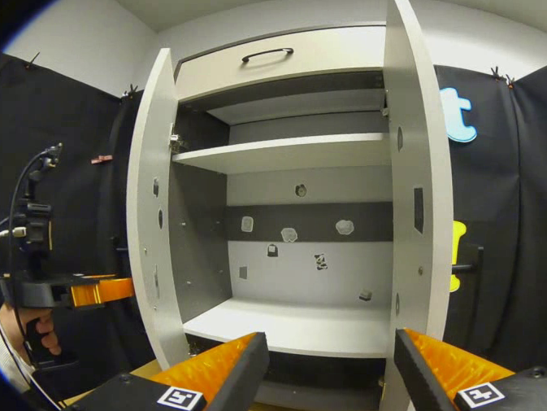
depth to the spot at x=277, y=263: 74 cm
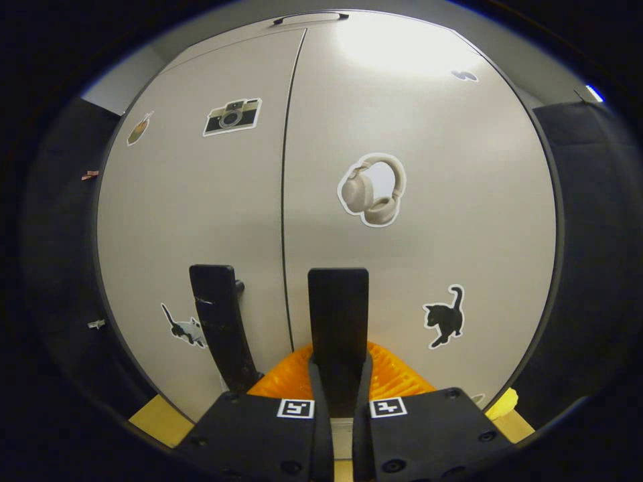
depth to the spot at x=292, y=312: 14 cm
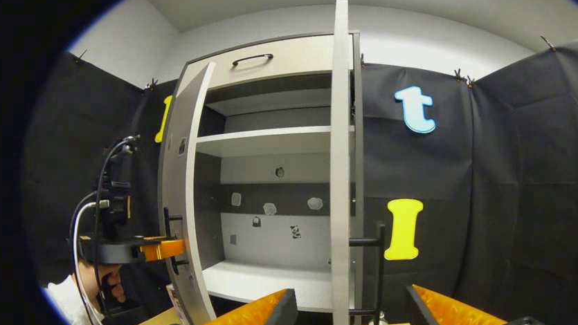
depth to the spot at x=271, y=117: 76 cm
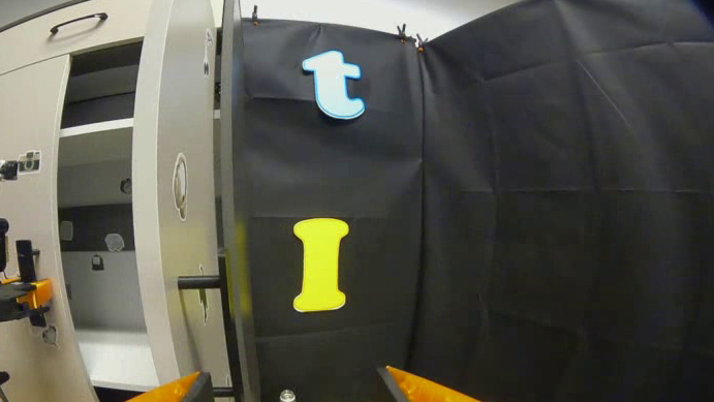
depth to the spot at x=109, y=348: 45 cm
